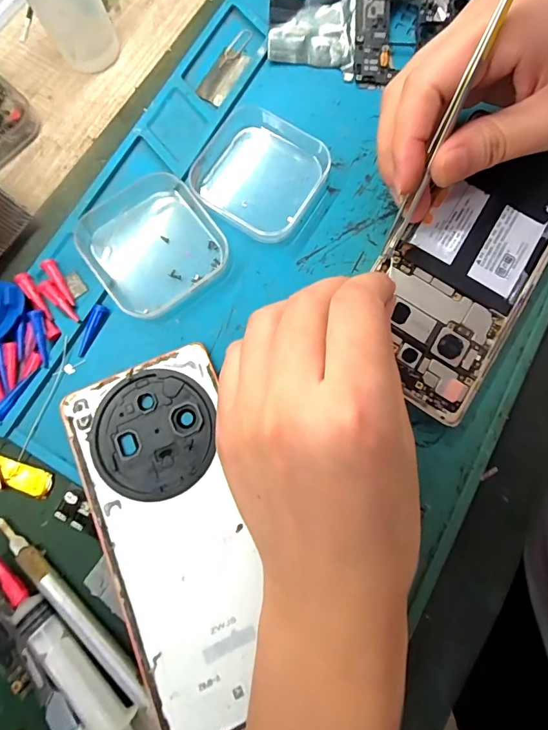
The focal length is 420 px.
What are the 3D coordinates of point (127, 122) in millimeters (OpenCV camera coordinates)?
(-87, -144, 232)

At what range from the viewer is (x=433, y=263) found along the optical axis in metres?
0.214

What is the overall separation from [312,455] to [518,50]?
0.169 meters

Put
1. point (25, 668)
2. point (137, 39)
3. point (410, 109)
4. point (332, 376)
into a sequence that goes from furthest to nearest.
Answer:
1. point (137, 39)
2. point (25, 668)
3. point (410, 109)
4. point (332, 376)

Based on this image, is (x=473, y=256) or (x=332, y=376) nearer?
(x=332, y=376)

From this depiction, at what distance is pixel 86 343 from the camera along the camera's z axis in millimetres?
218

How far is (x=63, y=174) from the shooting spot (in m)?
0.232

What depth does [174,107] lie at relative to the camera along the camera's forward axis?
0.226m

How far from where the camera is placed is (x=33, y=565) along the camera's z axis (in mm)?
210

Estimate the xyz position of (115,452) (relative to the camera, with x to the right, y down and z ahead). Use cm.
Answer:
(-7.5, 3.9, 21.3)

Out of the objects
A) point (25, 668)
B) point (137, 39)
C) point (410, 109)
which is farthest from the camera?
point (137, 39)

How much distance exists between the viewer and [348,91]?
22.8cm

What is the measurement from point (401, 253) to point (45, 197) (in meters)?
0.201

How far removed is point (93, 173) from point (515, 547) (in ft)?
0.957

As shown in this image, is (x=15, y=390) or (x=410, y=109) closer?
(x=410, y=109)

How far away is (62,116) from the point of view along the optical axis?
0.768ft

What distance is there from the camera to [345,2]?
0.223 metres

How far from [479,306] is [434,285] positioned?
0.98 inches

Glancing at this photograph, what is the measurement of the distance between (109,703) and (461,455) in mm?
189

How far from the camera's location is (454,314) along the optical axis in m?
0.214

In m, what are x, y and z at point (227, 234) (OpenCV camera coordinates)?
(-0.025, -0.072, 0.222)

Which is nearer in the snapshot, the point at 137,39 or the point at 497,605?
the point at 497,605

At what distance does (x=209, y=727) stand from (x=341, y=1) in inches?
14.69
